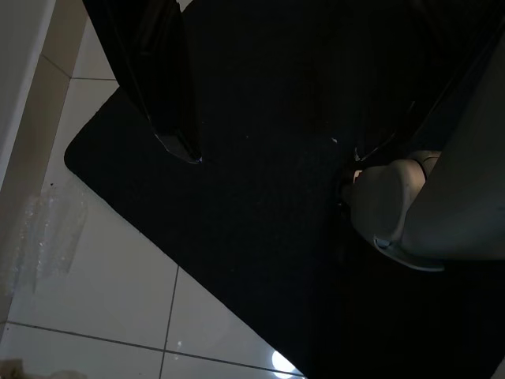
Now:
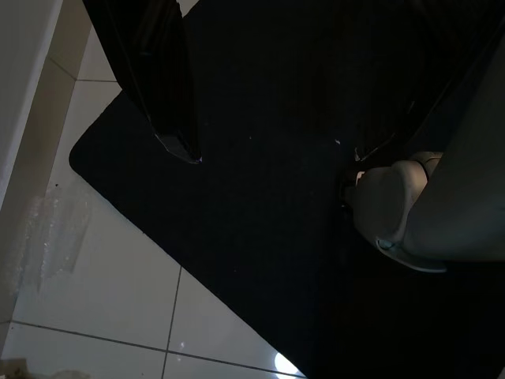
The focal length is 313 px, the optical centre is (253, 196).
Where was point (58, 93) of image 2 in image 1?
[53, 91]
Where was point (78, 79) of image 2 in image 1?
[73, 77]
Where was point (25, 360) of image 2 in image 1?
[21, 361]
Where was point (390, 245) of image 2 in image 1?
[387, 244]
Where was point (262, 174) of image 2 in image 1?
[259, 173]
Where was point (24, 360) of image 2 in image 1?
[20, 361]
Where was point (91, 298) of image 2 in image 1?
[88, 298]
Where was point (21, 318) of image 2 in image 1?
[17, 319]
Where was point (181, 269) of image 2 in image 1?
[179, 269]
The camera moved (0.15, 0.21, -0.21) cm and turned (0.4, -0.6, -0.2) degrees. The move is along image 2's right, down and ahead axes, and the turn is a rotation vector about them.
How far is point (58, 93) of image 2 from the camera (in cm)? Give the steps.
In image 1: (53, 91)
Lens distortion: small
Corrected for the turn = (53, 91) rotated by (-0.4, 0.6, 0.2) degrees = (58, 93)
Disparity in x = 58 - 58 = 0 px, too small to triangulate
Depth by eye: about 73.1 cm
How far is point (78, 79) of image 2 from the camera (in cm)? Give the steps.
In image 1: (73, 77)
Lens distortion: small
Corrected for the turn = (73, 77) rotated by (-0.4, 0.6, 0.2) degrees = (78, 80)
Disparity in y = 80 - 79 = 1 px, too small to triangulate
Depth by eye: about 77.7 cm
